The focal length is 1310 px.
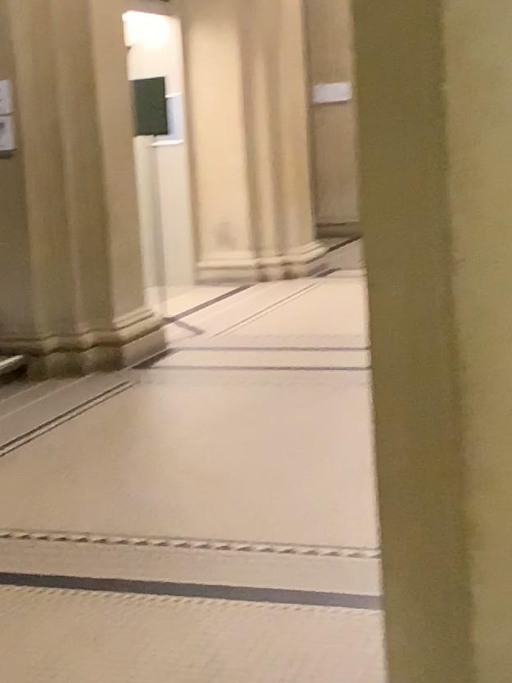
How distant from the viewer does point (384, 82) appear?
2182 mm

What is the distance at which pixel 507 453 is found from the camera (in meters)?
2.03

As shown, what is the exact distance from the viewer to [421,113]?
84.6 inches

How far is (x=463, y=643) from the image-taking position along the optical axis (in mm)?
2304

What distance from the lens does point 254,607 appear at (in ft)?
13.5

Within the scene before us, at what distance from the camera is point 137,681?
3.61m

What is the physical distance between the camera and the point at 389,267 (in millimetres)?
2205

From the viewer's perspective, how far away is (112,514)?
197 inches

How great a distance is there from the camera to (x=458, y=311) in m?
2.07
